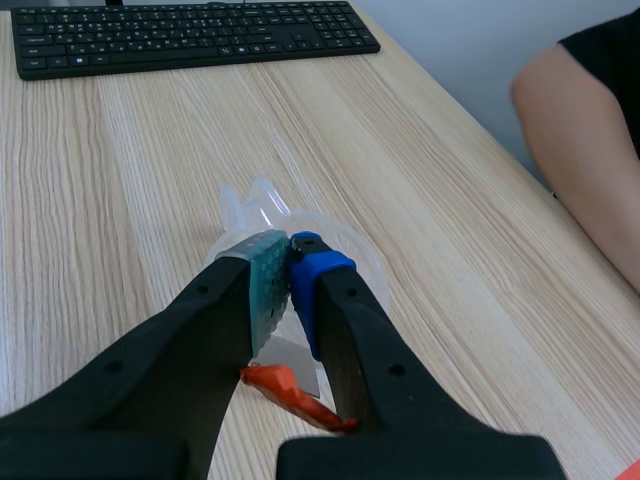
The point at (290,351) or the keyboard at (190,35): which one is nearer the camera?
It looks like the point at (290,351) is nearer.
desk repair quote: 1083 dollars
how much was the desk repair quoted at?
the desk repair was quoted at 1083 dollars.
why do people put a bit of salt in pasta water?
it seasons the pasta while it cooks so it tastes better.
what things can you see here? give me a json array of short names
["keyboard", "clear plastic container", "gripper", "person's arm", "table"]
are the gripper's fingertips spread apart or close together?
close together
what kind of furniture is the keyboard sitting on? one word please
table
